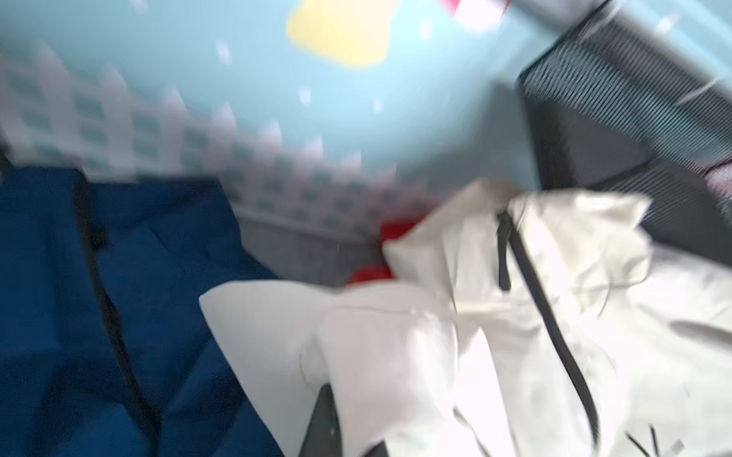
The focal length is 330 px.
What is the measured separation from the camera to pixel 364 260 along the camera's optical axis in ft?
1.946

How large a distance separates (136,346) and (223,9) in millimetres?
347

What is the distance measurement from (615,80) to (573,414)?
1.085 feet

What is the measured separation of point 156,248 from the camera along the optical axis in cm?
38.2

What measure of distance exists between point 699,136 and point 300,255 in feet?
1.796

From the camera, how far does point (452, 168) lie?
51.2 centimetres

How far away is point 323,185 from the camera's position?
51.4 cm

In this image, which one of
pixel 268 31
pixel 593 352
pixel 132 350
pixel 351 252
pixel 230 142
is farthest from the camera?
pixel 351 252

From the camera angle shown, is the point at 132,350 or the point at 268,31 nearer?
the point at 268,31

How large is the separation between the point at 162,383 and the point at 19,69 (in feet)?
1.139

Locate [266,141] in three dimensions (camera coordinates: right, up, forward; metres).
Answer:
(-0.134, 0.109, 0.431)

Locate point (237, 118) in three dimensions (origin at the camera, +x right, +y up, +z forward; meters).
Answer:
(-0.160, 0.128, 0.397)

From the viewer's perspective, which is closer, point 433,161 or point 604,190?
point 604,190

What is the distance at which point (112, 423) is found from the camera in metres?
0.281

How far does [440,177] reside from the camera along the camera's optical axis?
52.6cm

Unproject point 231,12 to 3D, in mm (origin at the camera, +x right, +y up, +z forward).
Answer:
(-127, 191, 298)

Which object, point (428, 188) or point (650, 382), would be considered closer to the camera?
point (650, 382)

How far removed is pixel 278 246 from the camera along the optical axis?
51.8cm

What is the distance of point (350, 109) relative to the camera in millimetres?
406

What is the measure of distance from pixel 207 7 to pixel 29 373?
13.00 inches

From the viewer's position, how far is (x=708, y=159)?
1.575ft

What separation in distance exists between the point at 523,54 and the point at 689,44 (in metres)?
0.177

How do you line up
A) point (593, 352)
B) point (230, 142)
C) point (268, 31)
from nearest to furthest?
point (593, 352) → point (268, 31) → point (230, 142)
